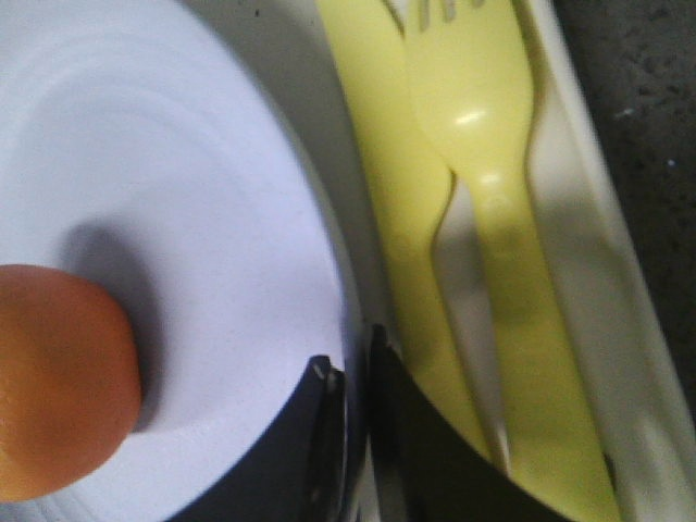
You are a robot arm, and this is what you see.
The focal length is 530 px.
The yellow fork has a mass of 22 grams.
Operator: Calculate the distance from point [497, 116] to the orange at [54, 382]. Use centimeters.
Robot: Approx. 13.0 cm.
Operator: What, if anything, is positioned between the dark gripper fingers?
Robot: The rim of the white plate
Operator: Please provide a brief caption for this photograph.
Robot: White plate and yellow cutlery in a tray
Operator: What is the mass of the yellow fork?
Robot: 22 grams
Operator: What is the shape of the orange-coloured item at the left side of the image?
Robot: It is rounded, much like a ball.
Operator: Is the gap between the camera and the orange at [54, 382] smaller than 10 cm?
Robot: No.
